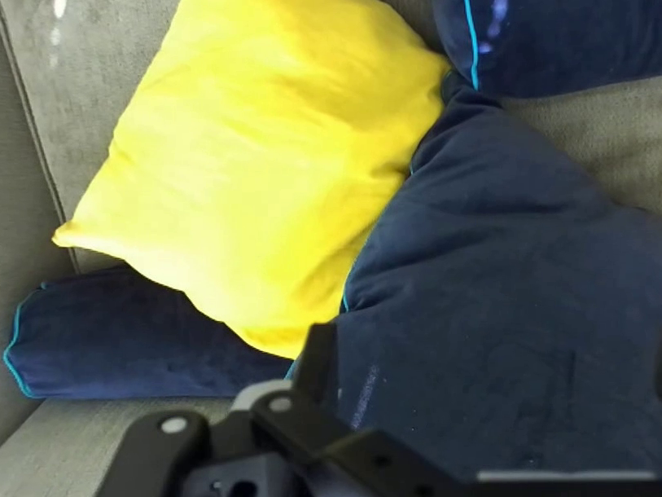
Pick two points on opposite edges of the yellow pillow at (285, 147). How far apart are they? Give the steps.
Real span ≈ 28.6 cm
Opposite edges: (144, 75), (388, 201)
Span in the image = √((388 - 144)² + (201 - 75)²) = 275 px
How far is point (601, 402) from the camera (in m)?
0.468
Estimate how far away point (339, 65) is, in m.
0.549
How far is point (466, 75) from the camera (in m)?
0.562
